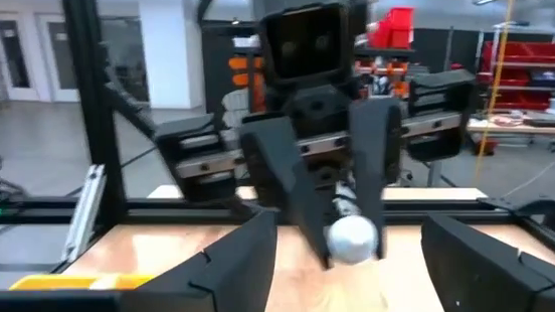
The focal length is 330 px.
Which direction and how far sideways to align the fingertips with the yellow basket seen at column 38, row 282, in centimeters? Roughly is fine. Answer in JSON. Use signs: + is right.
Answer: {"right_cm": -29}
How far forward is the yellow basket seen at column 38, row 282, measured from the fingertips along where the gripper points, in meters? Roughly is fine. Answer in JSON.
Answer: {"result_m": 0.16}
